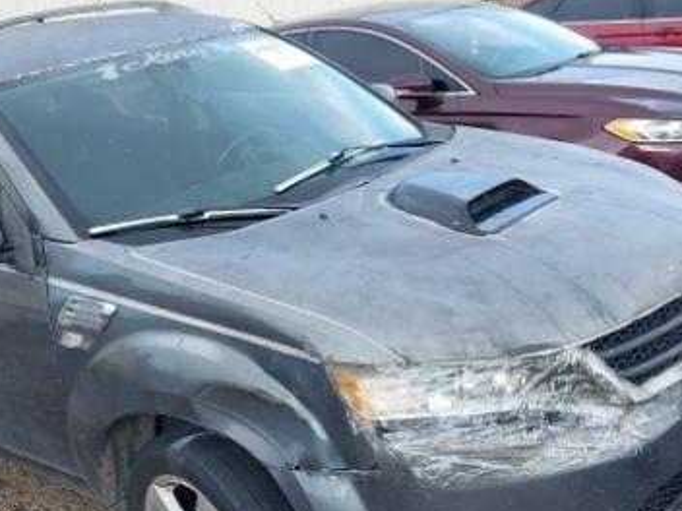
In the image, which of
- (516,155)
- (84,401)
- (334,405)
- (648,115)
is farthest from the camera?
(648,115)

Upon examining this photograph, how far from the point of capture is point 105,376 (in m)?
2.84

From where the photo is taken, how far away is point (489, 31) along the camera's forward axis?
22.6ft

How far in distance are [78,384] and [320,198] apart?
3.01 ft

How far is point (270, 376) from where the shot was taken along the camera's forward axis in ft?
8.11

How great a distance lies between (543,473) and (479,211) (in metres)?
0.86

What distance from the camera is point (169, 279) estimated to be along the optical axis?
2713 millimetres

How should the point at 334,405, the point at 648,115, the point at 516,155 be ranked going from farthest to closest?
1. the point at 648,115
2. the point at 516,155
3. the point at 334,405

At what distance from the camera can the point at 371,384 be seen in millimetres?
2381

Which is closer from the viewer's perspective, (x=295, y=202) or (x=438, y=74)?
(x=295, y=202)

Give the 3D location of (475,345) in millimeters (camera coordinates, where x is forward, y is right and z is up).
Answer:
(2414, 310, -210)

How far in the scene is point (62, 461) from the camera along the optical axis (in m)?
3.22

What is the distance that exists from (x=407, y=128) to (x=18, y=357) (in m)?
1.70

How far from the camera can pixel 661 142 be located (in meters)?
5.73

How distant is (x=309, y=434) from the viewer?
2419mm

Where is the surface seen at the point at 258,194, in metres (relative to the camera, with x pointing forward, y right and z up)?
(3.22, -0.26, 0.19)

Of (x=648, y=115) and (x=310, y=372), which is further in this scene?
(x=648, y=115)

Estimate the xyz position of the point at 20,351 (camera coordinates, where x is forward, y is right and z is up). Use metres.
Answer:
(3.14, -1.00, -0.30)

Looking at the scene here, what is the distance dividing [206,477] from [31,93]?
1548 millimetres

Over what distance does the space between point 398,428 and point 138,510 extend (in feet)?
3.14

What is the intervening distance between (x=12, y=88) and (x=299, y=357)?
1.62 metres

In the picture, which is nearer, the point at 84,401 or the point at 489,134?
the point at 84,401

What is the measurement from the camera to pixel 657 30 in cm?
844
